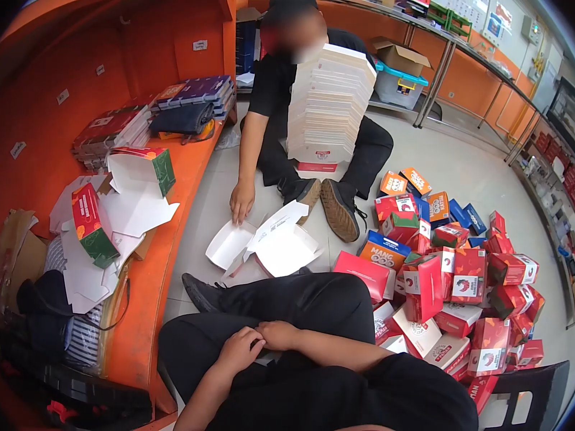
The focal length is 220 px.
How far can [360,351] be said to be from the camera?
0.359 metres

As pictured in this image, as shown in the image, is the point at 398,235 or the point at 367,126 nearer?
the point at 398,235

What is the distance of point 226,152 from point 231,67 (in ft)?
1.529

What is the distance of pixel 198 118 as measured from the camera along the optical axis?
29.99 inches

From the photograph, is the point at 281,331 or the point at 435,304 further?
the point at 435,304

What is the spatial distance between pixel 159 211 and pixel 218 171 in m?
0.524

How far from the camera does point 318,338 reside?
0.414m

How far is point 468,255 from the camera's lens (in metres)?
0.523

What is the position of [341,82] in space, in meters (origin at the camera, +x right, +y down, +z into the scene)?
(0.188, -0.468, 0.661)

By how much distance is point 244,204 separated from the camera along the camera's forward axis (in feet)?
2.480

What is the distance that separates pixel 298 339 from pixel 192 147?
0.758 metres

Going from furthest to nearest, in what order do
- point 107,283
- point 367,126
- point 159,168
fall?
point 367,126 → point 159,168 → point 107,283

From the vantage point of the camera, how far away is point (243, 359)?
1.227ft

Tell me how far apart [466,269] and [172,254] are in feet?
2.858

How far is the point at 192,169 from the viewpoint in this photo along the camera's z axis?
0.715m

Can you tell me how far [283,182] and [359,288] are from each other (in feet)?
1.797

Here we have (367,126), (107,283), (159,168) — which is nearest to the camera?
(107,283)

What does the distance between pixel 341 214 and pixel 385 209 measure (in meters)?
0.196

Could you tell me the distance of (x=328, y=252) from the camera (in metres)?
0.775

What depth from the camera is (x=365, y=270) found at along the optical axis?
2.042 ft

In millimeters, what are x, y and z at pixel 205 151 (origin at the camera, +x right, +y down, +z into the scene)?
(-307, -244, 775)

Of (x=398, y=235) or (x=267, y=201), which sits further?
(x=267, y=201)

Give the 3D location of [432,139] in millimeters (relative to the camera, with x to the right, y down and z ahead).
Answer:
(1274, -682, 1567)
